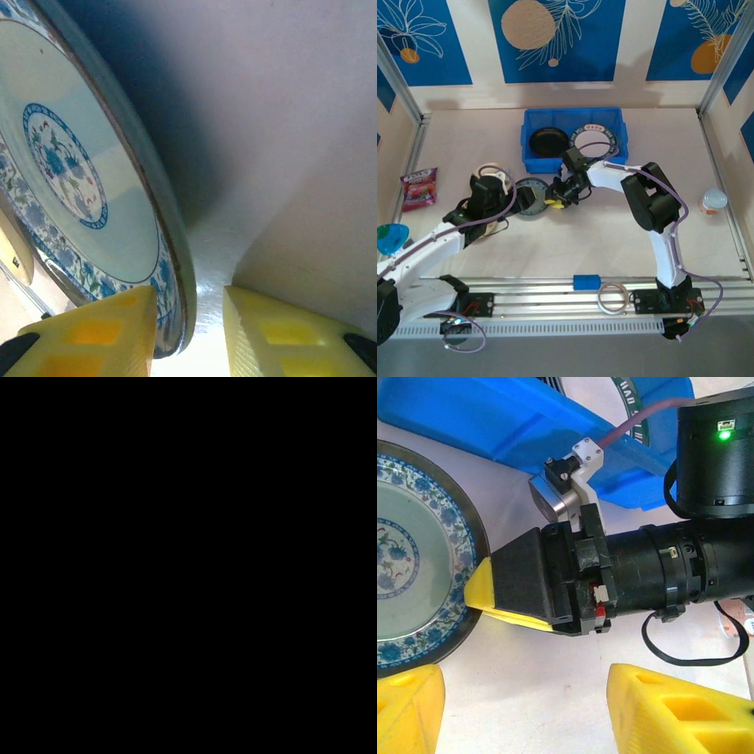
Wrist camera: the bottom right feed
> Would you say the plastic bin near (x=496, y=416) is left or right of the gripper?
left
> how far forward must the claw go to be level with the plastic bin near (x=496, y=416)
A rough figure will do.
17 cm
